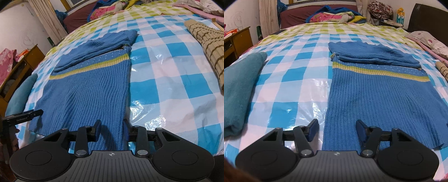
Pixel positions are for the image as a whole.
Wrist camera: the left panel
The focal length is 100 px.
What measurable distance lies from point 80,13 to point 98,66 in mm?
2205

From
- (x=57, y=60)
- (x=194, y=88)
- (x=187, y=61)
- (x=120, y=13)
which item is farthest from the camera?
(x=120, y=13)

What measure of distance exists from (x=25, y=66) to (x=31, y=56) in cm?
21.0

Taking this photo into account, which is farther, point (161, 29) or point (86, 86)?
point (161, 29)

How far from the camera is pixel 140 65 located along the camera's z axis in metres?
0.225

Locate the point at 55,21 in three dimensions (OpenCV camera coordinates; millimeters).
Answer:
(-1281, -1687, 1622)

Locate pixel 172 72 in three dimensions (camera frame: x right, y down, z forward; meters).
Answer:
(0.122, -0.049, 0.181)

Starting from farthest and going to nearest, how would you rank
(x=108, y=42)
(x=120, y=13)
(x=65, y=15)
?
(x=65, y=15)
(x=120, y=13)
(x=108, y=42)

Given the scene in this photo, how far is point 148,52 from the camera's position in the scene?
9.17 inches

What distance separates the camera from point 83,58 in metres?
0.322

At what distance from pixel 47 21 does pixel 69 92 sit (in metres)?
2.514

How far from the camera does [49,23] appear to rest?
159.5 cm

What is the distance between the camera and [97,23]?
0.782 meters

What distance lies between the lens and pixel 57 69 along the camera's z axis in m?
0.372

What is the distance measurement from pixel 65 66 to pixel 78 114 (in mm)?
237

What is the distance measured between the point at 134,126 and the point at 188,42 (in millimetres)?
279

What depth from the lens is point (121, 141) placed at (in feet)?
0.448

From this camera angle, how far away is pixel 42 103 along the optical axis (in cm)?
30.0

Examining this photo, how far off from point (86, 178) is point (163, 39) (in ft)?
1.102

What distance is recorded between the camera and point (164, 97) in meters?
0.160

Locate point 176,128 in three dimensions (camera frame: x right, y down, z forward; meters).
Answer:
(0.091, 0.045, 0.124)

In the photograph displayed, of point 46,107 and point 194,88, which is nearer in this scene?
point 194,88

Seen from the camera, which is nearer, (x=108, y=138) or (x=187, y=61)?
(x=108, y=138)
